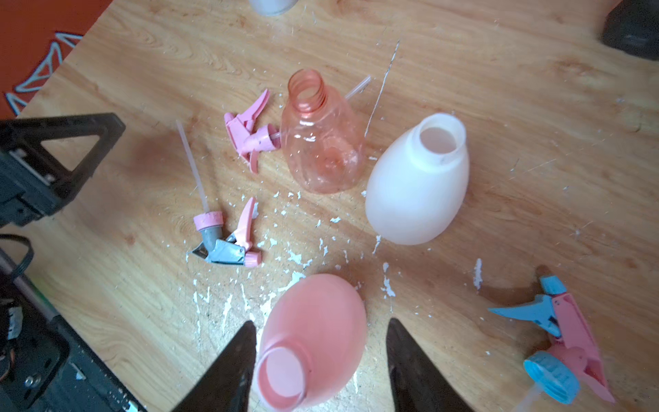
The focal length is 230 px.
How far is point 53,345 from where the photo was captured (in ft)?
0.911

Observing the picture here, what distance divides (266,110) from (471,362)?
1.178 feet

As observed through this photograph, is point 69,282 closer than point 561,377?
No

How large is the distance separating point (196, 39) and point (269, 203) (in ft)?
1.000

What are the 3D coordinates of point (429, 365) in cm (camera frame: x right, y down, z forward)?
(3.3, 4.6, 7.0)

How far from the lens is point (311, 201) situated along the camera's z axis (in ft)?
0.925

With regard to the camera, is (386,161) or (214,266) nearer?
(386,161)

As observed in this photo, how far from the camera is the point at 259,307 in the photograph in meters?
0.259

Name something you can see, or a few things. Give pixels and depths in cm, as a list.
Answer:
- pink-and-grey nozzle (224, 242): 26.5 cm
- pink-and-blue nozzle (555, 342): 20.5 cm

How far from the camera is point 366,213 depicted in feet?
0.807

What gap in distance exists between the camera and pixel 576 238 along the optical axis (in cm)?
23.1

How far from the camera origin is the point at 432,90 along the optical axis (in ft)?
0.969

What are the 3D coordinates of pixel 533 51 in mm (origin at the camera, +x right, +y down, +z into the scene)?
(266, -174, 288)

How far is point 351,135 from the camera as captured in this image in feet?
0.718

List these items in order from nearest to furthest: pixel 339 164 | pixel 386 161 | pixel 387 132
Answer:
pixel 386 161 → pixel 339 164 → pixel 387 132

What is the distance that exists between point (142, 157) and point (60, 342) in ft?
0.769

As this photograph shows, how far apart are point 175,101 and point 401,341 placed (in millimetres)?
419

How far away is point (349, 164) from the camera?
23.6 centimetres
